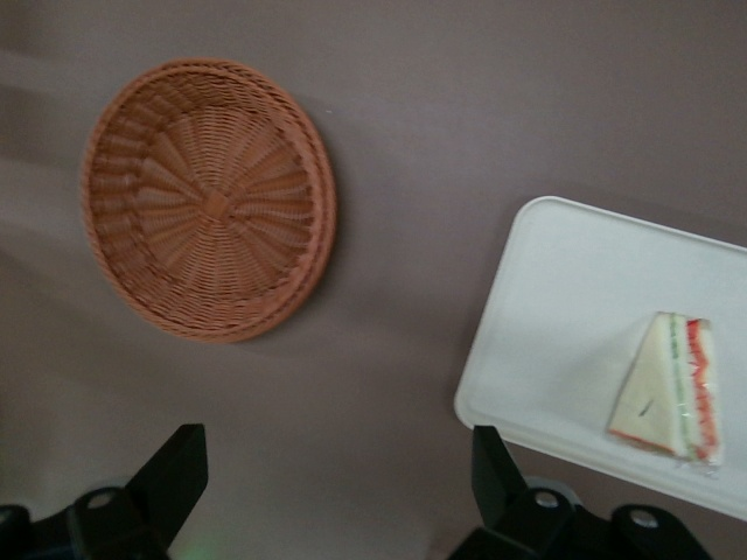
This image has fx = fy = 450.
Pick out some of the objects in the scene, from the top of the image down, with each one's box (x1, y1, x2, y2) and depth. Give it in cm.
- brown wicker basket: [83, 60, 336, 342], 51.3 cm
- white plastic tray: [455, 197, 747, 520], 47.1 cm

